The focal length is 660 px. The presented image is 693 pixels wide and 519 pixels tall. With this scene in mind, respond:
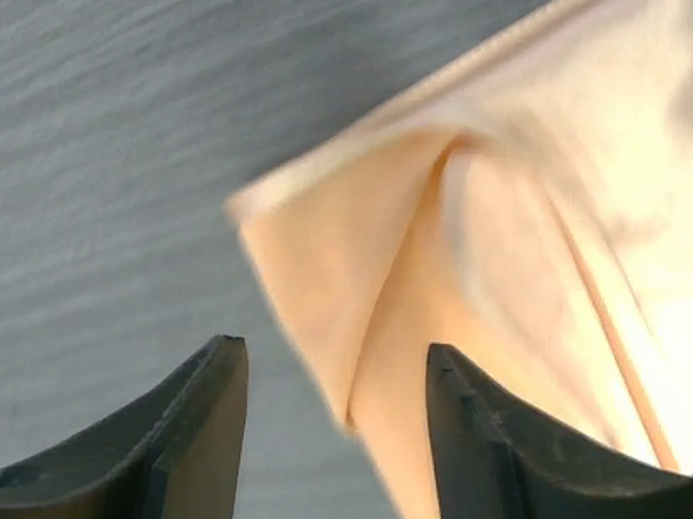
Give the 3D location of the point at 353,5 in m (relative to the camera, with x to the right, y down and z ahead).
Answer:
(0.002, -0.076, 0.197)

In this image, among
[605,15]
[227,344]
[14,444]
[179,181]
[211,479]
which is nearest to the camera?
[211,479]

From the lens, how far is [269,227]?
0.194 m

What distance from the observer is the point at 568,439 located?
0.089 meters

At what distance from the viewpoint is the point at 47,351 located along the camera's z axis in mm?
260

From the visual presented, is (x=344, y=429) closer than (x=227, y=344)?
No

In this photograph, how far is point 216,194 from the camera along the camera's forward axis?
22.4 cm

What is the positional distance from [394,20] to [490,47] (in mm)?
29

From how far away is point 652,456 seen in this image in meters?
0.197

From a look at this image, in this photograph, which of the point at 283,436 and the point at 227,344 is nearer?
the point at 227,344

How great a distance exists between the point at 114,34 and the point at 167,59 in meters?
0.022

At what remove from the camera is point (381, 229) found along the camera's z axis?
186 mm

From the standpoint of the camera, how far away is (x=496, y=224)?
0.186 m

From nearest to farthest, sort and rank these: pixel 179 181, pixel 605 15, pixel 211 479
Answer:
pixel 211 479, pixel 605 15, pixel 179 181

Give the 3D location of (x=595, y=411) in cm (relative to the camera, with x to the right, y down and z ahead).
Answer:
(7.6, 4.6, 19.8)

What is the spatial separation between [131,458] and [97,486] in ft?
0.045

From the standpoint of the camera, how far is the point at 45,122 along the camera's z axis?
0.779 ft

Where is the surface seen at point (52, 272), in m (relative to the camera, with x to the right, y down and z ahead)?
(-0.113, 0.005, 0.251)

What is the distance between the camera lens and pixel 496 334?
19.1 cm

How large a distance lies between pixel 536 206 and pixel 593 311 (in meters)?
0.036

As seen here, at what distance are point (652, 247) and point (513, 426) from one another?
113 mm

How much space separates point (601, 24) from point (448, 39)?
0.042 meters

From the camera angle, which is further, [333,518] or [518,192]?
[333,518]
